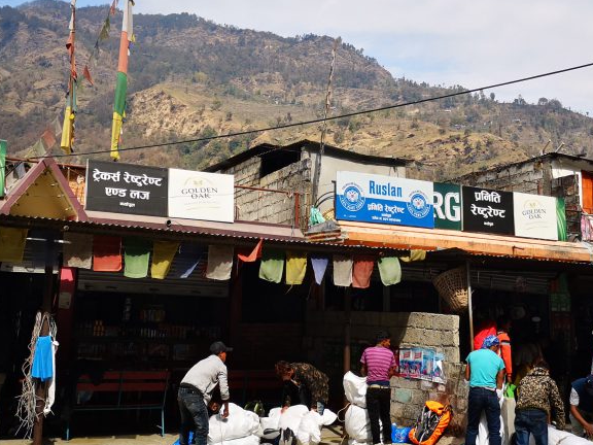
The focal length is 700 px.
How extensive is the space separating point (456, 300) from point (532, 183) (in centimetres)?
1492

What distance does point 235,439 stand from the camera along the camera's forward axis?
9.23 meters

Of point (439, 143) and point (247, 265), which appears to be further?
point (439, 143)

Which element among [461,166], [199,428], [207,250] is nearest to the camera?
[199,428]

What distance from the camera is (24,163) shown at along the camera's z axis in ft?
48.5

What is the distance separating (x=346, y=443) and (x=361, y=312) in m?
2.72

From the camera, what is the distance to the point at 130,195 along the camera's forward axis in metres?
16.9

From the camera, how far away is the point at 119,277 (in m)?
15.2

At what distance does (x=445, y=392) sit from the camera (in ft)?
36.7

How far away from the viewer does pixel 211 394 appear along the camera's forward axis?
8987 mm

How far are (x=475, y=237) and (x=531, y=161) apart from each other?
7343 millimetres

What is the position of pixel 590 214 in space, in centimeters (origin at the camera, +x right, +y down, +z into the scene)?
(971, -26, 2291)

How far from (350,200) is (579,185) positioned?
1097 centimetres

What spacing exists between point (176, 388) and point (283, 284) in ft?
11.8

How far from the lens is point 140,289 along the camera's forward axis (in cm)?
1570

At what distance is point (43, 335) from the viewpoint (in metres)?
9.83

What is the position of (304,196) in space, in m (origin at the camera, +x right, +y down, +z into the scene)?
(0.25, -0.81, 21.49)

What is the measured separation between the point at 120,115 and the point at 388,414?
39.4 ft

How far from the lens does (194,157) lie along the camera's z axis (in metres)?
75.9

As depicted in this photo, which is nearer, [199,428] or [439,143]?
[199,428]

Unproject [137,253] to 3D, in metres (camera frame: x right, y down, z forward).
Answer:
(-2.35, 0.45, 10.62)

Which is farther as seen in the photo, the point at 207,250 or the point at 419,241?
the point at 419,241

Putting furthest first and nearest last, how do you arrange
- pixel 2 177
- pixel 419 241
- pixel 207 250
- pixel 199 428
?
pixel 419 241 → pixel 2 177 → pixel 207 250 → pixel 199 428
